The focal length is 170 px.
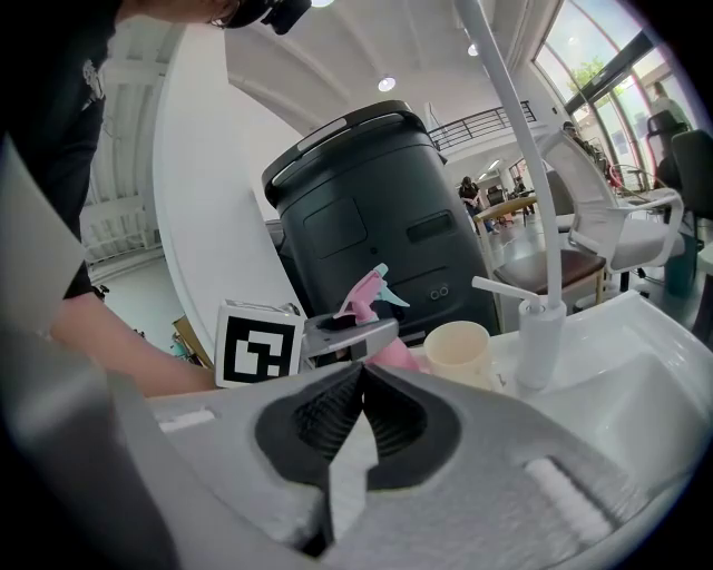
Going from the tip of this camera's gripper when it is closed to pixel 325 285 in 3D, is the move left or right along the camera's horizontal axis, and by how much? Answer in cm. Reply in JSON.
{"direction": "left", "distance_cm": 8.8}

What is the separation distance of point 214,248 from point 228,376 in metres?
0.327

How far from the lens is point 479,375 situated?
166 millimetres

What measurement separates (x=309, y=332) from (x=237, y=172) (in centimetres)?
50.8

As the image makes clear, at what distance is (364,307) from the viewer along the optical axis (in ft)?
0.685

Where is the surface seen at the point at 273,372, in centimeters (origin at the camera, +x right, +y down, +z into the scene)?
(-6.7, 7.1, 11.5)

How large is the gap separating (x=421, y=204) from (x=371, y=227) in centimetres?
13.6

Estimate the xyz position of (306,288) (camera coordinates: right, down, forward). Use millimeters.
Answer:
(-164, 22, 521)

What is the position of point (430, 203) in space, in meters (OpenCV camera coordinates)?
(0.175, -0.192, 0.369)

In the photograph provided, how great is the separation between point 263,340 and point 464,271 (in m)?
0.443

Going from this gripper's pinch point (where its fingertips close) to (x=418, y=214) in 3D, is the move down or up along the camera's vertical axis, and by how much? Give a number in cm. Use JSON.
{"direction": "up", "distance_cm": 21.7}

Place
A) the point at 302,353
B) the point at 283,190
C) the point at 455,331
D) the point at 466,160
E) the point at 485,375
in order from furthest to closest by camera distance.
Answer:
the point at 466,160 → the point at 283,190 → the point at 455,331 → the point at 485,375 → the point at 302,353

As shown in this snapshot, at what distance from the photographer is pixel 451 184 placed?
0.376 meters

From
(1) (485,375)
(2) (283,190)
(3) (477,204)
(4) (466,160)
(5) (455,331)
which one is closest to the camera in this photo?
(1) (485,375)

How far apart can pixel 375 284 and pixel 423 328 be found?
29.5 centimetres

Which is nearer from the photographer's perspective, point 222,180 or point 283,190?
point 222,180

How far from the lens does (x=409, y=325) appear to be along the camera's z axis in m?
0.441

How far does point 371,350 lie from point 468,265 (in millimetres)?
360

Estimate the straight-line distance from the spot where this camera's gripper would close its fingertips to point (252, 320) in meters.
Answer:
0.077

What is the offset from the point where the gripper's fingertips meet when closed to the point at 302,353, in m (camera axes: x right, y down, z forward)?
(-0.043, 0.010, 0.032)

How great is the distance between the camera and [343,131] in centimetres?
31.5

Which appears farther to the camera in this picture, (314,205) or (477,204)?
(477,204)

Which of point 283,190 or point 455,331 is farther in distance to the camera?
point 283,190

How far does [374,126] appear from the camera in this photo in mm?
319

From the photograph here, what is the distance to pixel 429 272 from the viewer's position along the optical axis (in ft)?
1.315

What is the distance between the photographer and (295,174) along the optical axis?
1.334 feet

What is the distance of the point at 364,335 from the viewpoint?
6.75 inches
